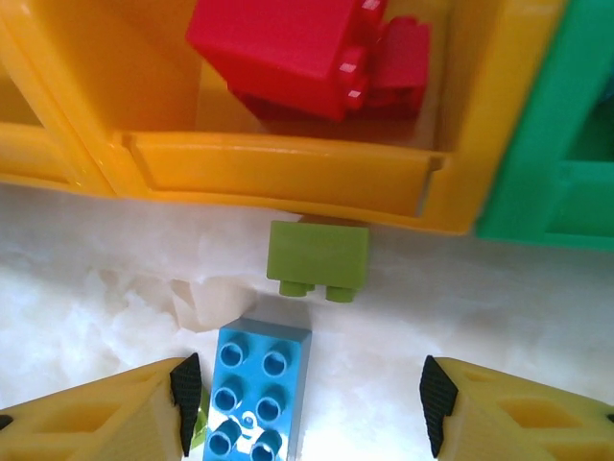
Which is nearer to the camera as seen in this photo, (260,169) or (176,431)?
(176,431)

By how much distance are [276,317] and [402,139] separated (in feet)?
0.283

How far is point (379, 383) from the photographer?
0.478 feet

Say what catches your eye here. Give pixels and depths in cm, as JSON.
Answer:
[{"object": "red bricks", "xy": [288, 42], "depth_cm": 8.8}, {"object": "green bin", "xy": [556, 126], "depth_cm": 8.5}, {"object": "blue brick", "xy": [257, 389], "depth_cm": 13.4}, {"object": "olive-green brick", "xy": [318, 257], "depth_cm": 12.0}]

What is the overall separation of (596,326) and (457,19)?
0.117 m

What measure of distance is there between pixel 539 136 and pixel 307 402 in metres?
0.123

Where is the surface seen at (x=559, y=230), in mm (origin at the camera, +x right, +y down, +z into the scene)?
(70, -1, 103)

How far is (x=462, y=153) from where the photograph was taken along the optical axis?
0.316 ft

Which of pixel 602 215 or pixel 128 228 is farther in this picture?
pixel 128 228

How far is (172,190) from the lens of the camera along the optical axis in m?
0.128

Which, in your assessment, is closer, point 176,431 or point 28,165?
point 176,431

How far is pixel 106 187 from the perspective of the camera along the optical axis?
0.437ft

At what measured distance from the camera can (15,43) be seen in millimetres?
95

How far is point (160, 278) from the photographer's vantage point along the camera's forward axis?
0.165m

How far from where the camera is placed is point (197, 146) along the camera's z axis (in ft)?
0.379

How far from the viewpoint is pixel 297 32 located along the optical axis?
8.7 centimetres

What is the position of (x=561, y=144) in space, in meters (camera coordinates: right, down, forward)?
(0.060, -0.021, 0.087)

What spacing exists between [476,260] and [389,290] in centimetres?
3.4
